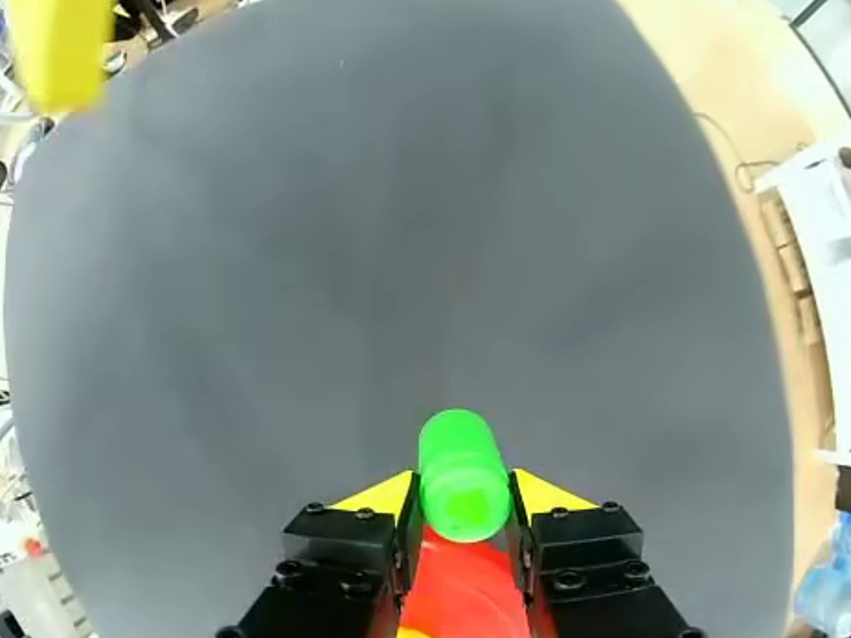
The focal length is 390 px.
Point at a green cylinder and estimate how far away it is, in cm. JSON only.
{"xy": [460, 471], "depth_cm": 9.8}
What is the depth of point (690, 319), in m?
0.226
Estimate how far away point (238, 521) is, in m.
0.185
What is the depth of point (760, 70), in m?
1.174
